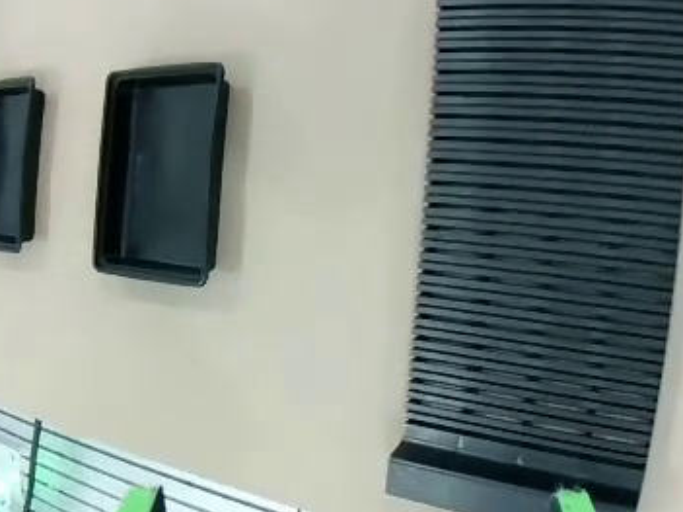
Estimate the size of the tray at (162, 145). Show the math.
Actual span ≈ 19.0 cm
Opposite edges: (152, 278), (168, 67)
Apparent span = sqrt((168 - 152)^2 + (278 - 67)^2) = 212 px
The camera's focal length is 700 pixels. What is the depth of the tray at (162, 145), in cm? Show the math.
Distance = focal length * actual span / apparent span = 700 * 19.0 / 212 = 62.7 cm
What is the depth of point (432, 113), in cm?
47.9
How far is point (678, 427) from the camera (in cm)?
43.8
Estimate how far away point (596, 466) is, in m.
0.445
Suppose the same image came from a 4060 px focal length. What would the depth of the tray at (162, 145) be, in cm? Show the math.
Distance = focal length * actual span / apparent span = 4060 * 19.0 / 212 = 363.9 cm
